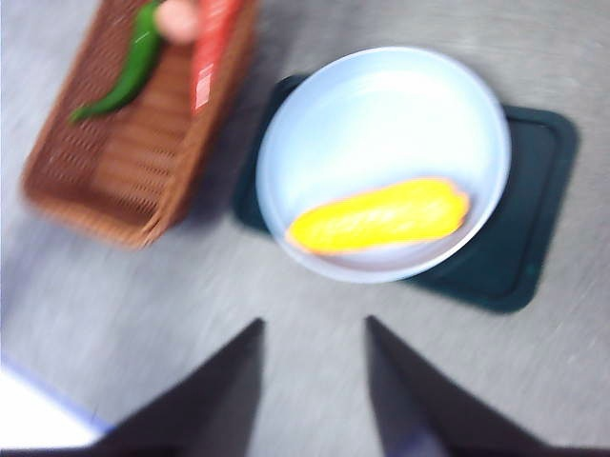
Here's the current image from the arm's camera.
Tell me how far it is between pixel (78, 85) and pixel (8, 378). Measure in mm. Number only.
318

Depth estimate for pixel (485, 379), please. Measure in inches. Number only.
12.1

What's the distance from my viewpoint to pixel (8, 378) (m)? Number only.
0.456

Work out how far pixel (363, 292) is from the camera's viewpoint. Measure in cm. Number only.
35.3

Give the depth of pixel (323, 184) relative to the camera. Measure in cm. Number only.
38.3

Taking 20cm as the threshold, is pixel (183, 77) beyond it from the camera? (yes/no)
yes

